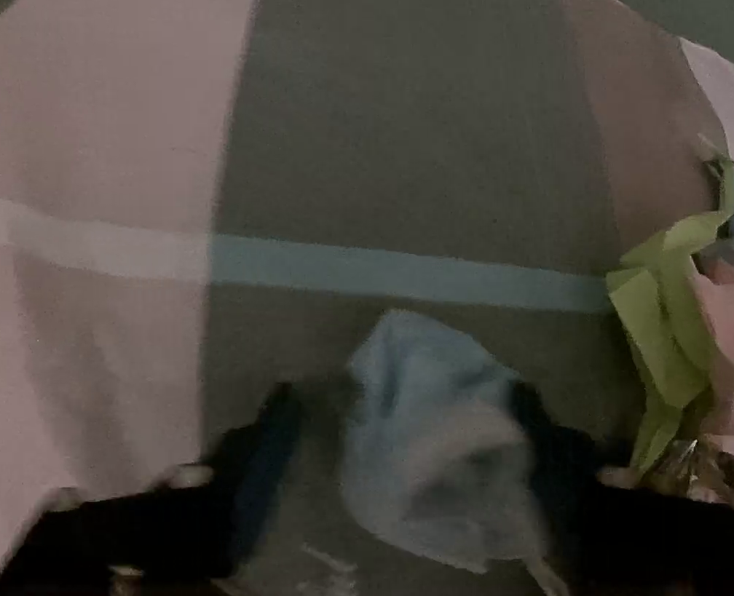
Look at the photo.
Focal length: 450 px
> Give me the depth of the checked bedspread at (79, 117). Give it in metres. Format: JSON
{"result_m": 0.126}
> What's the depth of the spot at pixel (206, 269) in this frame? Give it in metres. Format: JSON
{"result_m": 0.127}
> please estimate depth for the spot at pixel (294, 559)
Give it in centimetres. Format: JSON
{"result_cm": 11.5}
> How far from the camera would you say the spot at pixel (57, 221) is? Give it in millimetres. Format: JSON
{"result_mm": 118}
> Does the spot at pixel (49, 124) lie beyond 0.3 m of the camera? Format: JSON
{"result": false}
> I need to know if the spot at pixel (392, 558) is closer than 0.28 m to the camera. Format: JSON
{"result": true}
